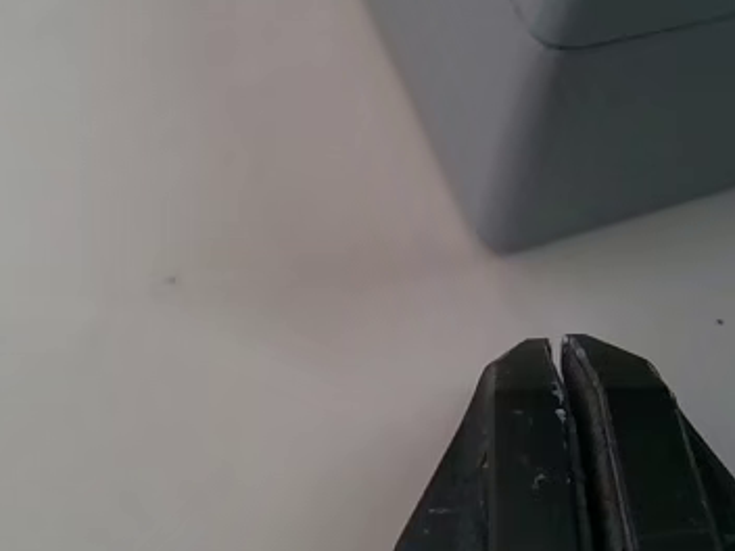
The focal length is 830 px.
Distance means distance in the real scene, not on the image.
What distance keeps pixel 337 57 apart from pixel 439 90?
2.7 centimetres

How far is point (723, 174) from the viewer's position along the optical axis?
0.119 meters

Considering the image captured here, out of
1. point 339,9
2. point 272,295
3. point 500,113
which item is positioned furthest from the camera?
point 339,9

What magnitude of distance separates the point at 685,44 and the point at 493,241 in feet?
0.135

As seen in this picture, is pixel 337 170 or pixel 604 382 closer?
pixel 604 382

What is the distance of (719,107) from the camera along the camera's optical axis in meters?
0.099

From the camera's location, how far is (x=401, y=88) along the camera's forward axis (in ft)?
0.436

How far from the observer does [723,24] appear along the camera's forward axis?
3.24 inches

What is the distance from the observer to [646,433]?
0.223 feet

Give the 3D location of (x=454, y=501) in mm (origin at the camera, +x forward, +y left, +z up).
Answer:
(69, -7, -19)

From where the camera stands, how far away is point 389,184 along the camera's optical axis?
4.93 inches

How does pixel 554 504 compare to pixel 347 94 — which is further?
pixel 347 94

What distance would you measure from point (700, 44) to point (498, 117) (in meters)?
0.024

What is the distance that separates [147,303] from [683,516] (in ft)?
0.254

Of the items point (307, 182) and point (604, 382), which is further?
point (307, 182)

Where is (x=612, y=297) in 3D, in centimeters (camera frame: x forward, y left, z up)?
(11.1, -3.4, -0.3)

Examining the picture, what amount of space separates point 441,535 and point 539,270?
0.058 m

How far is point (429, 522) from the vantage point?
0.068m

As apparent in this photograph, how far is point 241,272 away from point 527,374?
0.051m

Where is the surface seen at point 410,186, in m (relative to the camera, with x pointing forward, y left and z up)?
(0.125, -0.007, 0.013)

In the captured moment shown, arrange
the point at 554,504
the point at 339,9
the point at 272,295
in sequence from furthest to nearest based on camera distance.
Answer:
1. the point at 339,9
2. the point at 272,295
3. the point at 554,504

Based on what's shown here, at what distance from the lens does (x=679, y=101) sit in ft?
0.309

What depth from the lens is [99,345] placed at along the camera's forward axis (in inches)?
4.41
